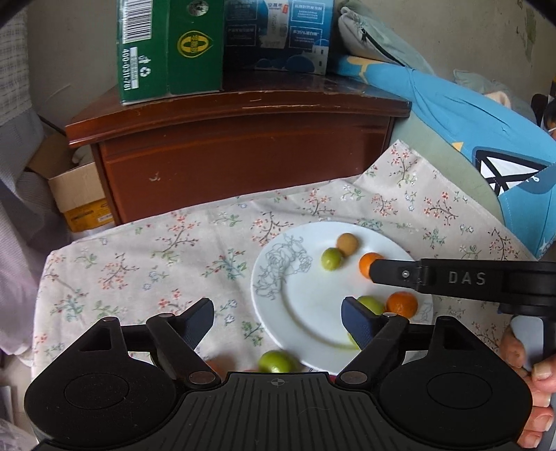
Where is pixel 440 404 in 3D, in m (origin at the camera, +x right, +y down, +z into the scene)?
(0.039, 0.040, 0.044)

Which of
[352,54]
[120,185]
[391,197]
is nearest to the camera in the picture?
[120,185]

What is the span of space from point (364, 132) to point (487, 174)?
0.672ft

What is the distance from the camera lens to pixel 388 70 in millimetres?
377

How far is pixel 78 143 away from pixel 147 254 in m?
0.16

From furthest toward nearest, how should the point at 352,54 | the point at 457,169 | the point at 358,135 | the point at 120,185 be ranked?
the point at 352,54 → the point at 358,135 → the point at 457,169 → the point at 120,185

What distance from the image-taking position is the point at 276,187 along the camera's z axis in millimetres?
391

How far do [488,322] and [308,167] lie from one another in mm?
348

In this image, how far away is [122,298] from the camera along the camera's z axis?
247mm

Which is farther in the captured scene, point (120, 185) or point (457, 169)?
point (457, 169)

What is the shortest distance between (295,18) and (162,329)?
22.20 inches

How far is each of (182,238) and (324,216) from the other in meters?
0.20

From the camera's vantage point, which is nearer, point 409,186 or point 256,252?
point 256,252

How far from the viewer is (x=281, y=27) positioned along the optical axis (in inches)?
15.47

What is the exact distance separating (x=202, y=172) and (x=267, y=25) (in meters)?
0.36

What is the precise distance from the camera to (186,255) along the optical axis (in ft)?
0.98

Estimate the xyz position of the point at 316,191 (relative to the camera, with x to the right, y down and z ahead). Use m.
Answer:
(0.060, -0.079, 0.411)

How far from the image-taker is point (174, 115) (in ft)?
0.79

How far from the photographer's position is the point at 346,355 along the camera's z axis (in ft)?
0.70

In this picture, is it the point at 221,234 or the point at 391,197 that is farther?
the point at 391,197

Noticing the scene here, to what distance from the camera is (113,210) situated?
30.3cm

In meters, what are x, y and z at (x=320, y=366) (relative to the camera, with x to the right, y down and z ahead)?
(0.035, 0.108, 0.200)

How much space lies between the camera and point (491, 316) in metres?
0.25
